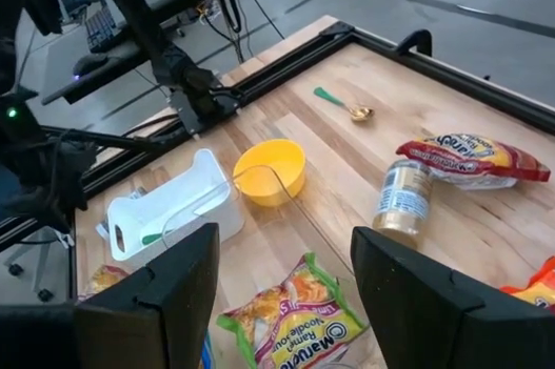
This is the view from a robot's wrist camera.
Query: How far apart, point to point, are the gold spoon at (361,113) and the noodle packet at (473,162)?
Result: ~24.3 cm
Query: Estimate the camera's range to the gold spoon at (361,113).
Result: ~60.3 cm
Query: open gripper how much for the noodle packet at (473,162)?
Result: ~6.8 cm
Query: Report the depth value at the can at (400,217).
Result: ~39.8 cm
